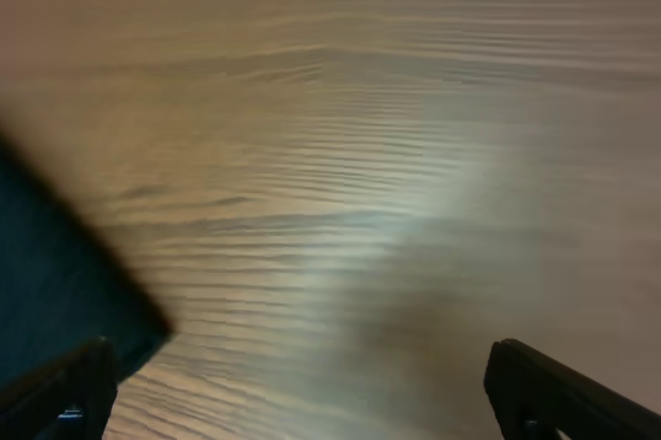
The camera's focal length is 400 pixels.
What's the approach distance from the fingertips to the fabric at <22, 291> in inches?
Around 6.2 inches.
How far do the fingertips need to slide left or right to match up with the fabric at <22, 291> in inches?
7.7 inches to the left.
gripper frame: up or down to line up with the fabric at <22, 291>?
Down.
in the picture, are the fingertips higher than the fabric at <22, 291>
No.
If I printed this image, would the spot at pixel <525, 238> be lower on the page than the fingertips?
No.
